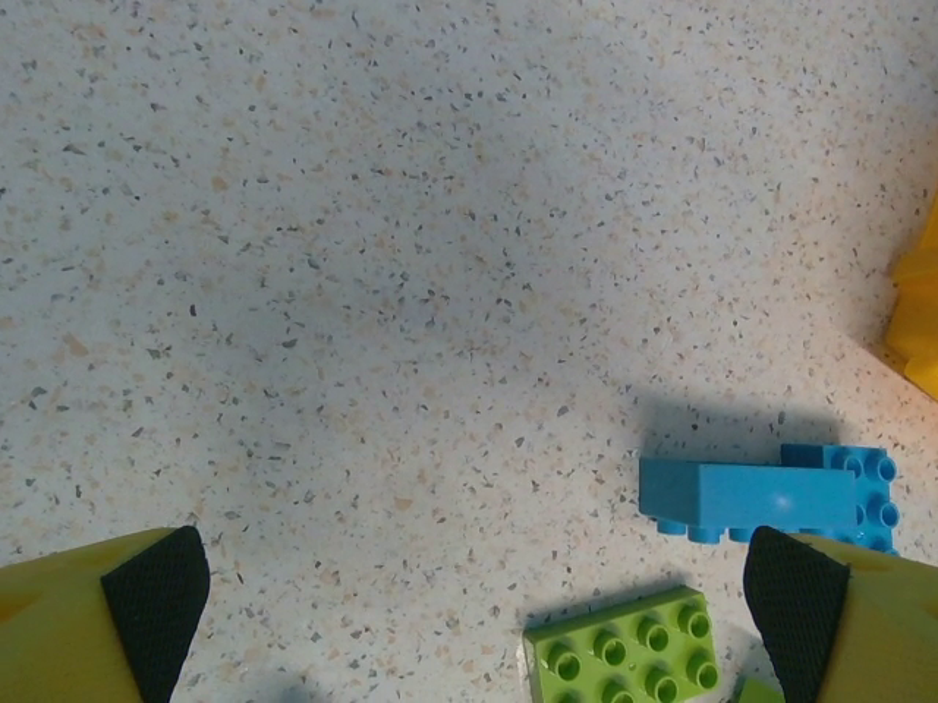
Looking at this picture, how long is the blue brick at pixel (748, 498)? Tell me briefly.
The physical length of the blue brick at pixel (748, 498) comes to roughly 3 inches.
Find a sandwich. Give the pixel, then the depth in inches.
This photo doesn't show any sandwich.
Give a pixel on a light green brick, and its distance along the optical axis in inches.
(622, 652), 7 inches
